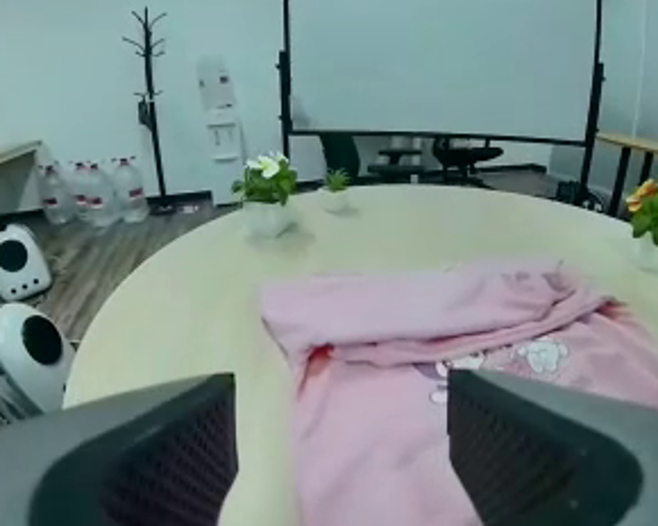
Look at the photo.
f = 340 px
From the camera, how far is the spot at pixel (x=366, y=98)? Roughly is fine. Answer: Depth: 1.16 m.
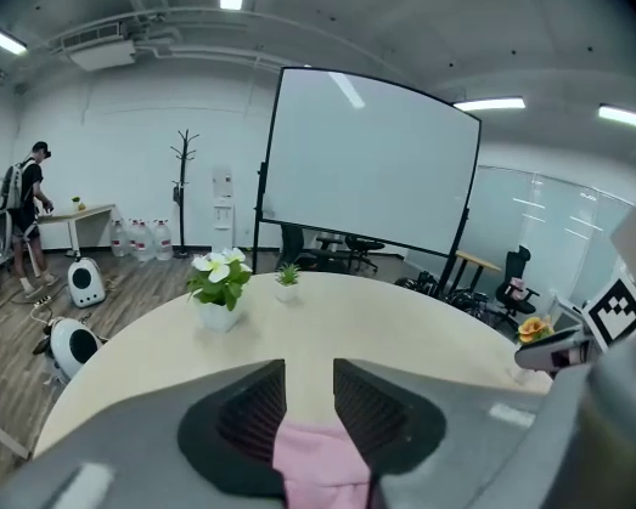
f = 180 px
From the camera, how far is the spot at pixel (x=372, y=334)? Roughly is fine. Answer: Depth: 0.36 m.
